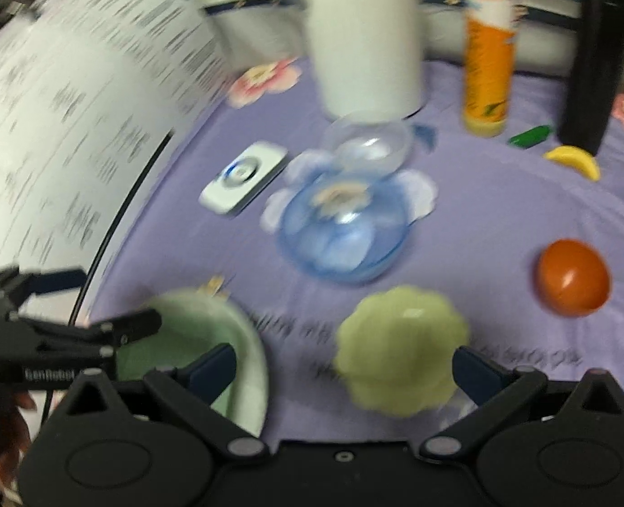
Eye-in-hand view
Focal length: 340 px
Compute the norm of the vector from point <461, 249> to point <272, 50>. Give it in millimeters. 488 millimeters
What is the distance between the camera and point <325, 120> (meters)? 0.421 meters
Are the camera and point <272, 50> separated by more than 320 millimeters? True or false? true
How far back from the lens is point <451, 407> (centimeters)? 20.0 centimeters
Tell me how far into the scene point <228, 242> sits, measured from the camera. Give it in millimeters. 338 millimeters
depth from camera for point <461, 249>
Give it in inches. 10.6 inches
